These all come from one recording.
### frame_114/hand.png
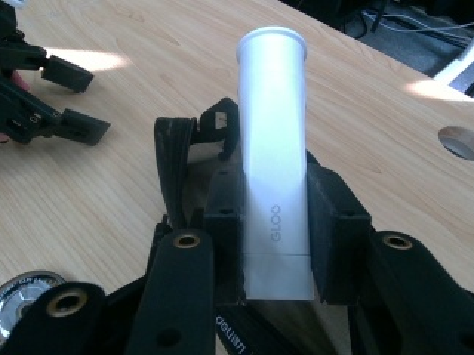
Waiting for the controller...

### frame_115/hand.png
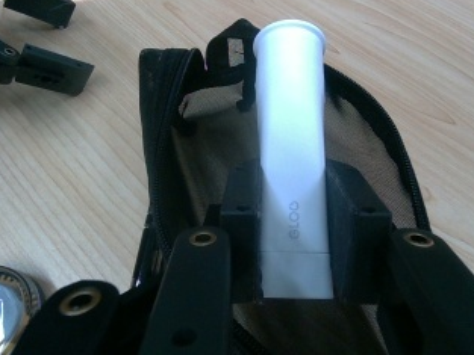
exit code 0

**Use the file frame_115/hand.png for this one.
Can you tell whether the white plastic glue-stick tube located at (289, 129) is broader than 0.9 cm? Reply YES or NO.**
YES

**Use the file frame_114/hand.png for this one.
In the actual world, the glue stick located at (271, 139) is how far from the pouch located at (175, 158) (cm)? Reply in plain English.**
Just about 9.5 cm.

